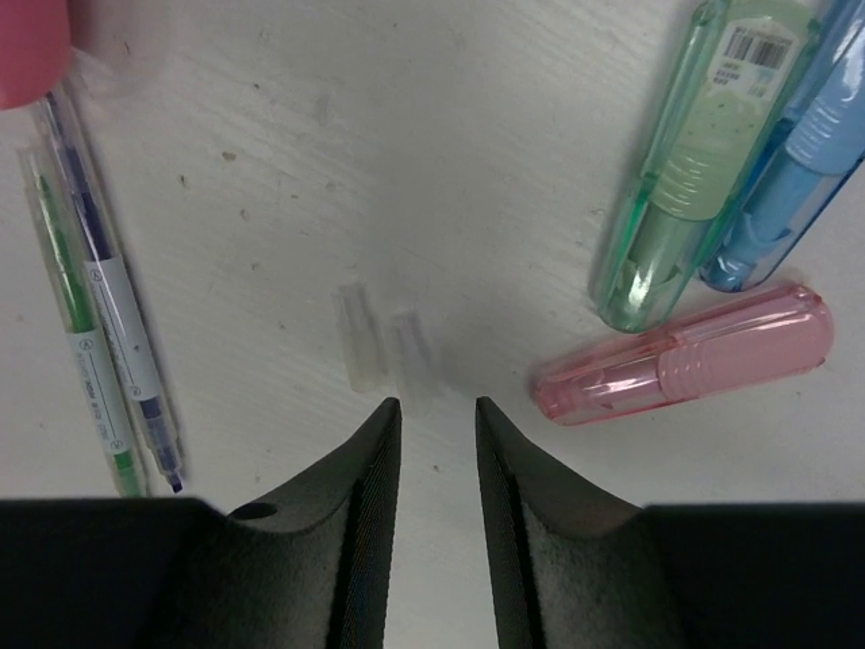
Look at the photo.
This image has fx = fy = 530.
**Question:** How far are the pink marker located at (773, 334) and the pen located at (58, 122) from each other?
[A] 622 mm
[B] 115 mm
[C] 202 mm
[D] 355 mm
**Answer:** C

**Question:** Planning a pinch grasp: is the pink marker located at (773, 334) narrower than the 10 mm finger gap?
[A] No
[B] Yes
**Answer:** A

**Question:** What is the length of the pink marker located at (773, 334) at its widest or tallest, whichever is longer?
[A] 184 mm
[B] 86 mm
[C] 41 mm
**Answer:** B

